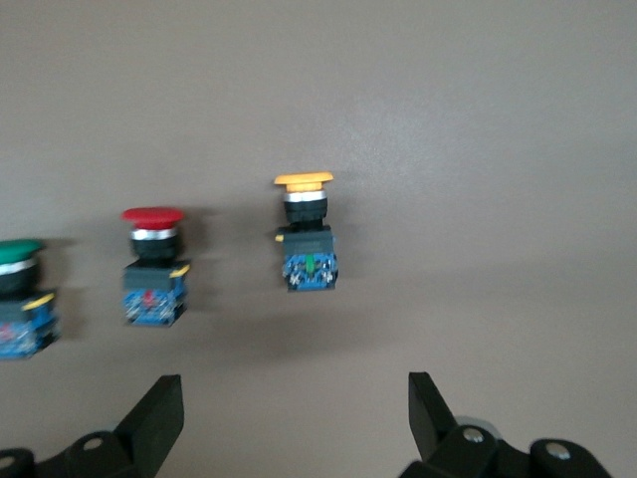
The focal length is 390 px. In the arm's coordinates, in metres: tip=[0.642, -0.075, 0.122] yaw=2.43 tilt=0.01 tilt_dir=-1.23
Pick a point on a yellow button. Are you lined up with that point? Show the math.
Yellow button: pixel (306, 234)
Spot straight below the gripper: (306, 300)
Offset right in the image ≈ 0.002 m
Offset up in the image ≈ 0.053 m
Image right, in the arm's axes = (cos(yaw), sin(yaw)) = (cos(2.43), sin(2.43)) = (-0.757, 0.653)
Image up, in the arm's axes = (-sin(yaw), cos(yaw)) = (-0.653, -0.757)
Move = offset right * image right + offset up * image up = 0.002 * (-0.757, 0.653) + 0.053 * (-0.653, -0.757) = (-0.036, -0.039) m
New position = tip + move = (0.642, -0.075) + (-0.036, -0.039) = (0.606, -0.114) m
Length of the move = sqrt((-0.036)^2 + (-0.039)^2) = 0.053 m
Lined up (within 0.02 m)? 0.053 >= 0.02, so no
